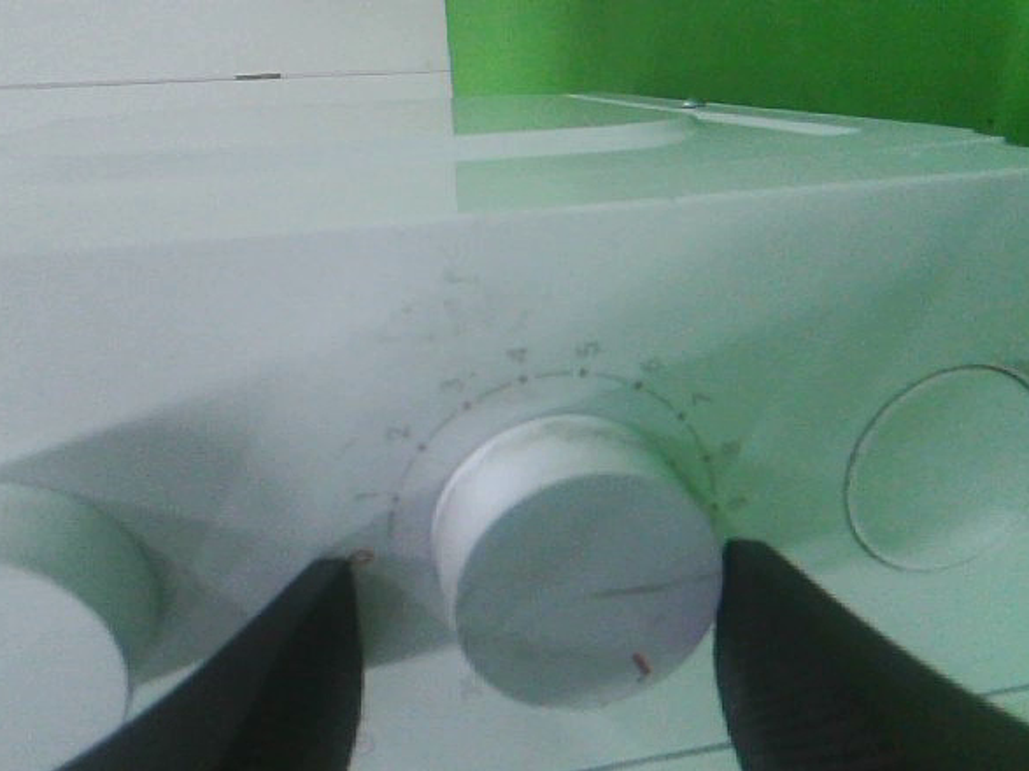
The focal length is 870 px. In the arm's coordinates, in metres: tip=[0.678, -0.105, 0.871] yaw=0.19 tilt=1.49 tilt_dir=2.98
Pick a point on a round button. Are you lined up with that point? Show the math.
Round button: pixel (947, 463)
Where the gripper would land, going straight down: (516, 615)
Gap right in the picture ≈ -0.004 m
Gap up in the picture ≈ 0.020 m
Picture right, in the arm's axes = (cos(yaw), sin(yaw)) = (cos(0.19), sin(0.19)) = (0.982, 0.189)
Picture up, in the arm's axes = (-sin(yaw), cos(yaw)) = (-0.189, 0.982)
Move = gap right × picture right + gap up × picture up = -0.004 × (0.982, 0.189) + 0.020 × (-0.189, 0.982) = (-0.008, 0.019) m
Target = tip + move = (0.678, -0.105) + (-0.008, 0.019) = (0.670, -0.086) m
Length of the move = √((-0.008)² + 0.019²) = 0.021 m
Lined up (within 0.02 m)? 0.021 ≥ 0.02, so no
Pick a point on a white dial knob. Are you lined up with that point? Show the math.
White dial knob: pixel (575, 561)
Where the gripper would land, going straight down: (516, 615)
Gap right in the picture ≈ 0.012 m
Gap up in the picture ≈ 0.009 m
Picture right, in the arm's axes = (cos(yaw), sin(yaw)) = (cos(0.19), sin(0.19)) = (0.982, 0.189)
Picture up, in the arm's axes = (-sin(yaw), cos(yaw)) = (-0.189, 0.982)
Move = gap right × picture right + gap up × picture up = 0.012 × (0.982, 0.189) + 0.009 × (-0.189, 0.982) = (0.010, 0.011) m
Target = tip + move = (0.678, -0.105) + (0.010, 0.011) = (0.688, -0.094) m
Length of the move = √(0.010² + 0.011²) = 0.015 m
Lined up (within 0.02 m)? 0.015 < 0.02, so yes
